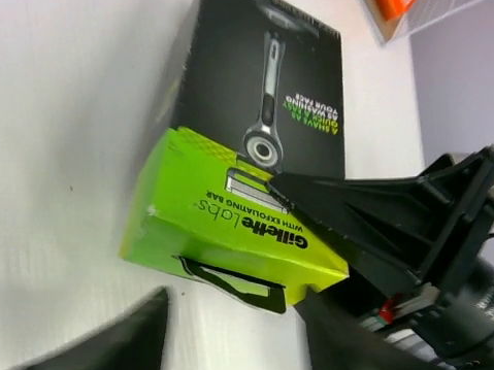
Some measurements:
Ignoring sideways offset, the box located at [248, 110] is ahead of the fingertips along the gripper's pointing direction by 9.5 cm.
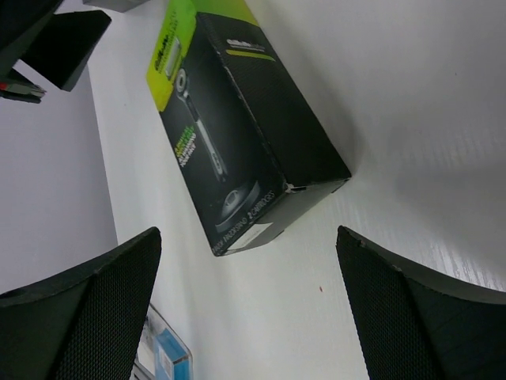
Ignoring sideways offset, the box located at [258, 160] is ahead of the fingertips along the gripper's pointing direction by 4.2 cm.
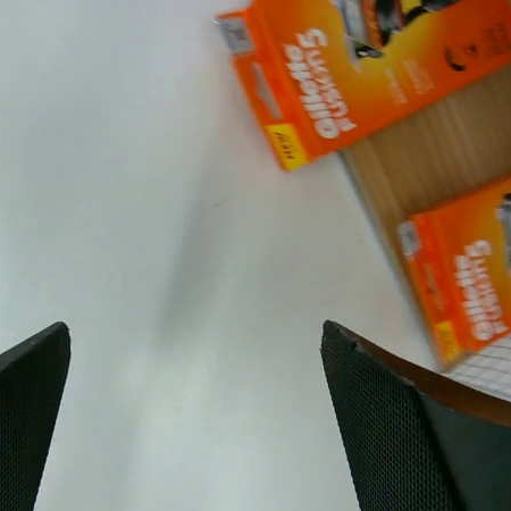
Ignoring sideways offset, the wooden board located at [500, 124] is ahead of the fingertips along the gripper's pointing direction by 21.2 cm.
